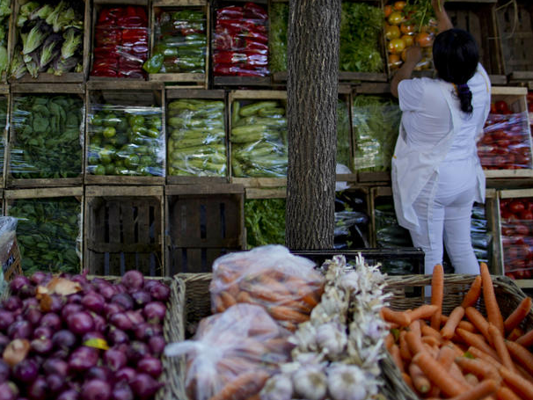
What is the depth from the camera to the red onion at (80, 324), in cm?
178.8
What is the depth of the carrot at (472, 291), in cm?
237.9
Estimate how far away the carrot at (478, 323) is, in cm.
227.7
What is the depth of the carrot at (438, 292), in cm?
238.3
